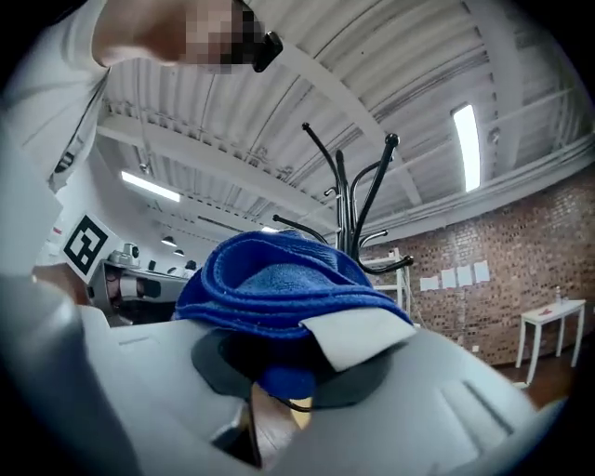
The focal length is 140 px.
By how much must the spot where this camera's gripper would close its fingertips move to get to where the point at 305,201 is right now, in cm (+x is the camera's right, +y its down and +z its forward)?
(15.2, -61.2, 218.1)

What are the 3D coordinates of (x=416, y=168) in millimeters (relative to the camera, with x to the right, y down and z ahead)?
(1596, -887, 1441)

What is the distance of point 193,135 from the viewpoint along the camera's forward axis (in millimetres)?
1344

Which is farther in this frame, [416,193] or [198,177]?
[198,177]

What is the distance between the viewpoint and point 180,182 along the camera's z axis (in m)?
2.23

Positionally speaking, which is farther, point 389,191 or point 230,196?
point 230,196

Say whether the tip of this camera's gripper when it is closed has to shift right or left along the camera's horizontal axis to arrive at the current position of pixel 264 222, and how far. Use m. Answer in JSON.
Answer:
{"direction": "left", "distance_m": 0.820}

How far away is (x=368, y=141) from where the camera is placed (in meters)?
1.30

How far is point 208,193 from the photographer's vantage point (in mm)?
2564

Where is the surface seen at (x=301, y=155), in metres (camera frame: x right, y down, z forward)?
(0.063, -1.000, 1.634)

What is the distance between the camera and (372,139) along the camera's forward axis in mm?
1085

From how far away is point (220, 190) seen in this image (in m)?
2.44

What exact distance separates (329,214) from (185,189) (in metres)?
3.01

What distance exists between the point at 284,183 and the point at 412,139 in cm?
179.0

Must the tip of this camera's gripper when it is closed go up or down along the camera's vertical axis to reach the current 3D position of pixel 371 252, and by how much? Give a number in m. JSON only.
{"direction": "down", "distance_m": 0.297}

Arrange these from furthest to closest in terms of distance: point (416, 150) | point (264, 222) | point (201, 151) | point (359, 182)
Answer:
point (264, 222), point (359, 182), point (201, 151), point (416, 150)

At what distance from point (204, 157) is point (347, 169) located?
1852mm

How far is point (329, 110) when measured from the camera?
1.07 m

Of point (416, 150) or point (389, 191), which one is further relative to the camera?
point (389, 191)

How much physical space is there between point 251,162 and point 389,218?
227.4 cm

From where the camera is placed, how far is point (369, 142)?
4.289 feet

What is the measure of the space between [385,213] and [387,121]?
6.053 ft

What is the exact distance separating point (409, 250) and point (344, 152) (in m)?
1.89

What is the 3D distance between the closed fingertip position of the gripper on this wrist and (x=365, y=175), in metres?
2.12

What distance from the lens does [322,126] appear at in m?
1.25

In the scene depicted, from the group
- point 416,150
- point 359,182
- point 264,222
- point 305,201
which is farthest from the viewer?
point 264,222

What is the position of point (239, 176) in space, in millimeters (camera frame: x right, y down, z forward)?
(-751, -772, 1692)
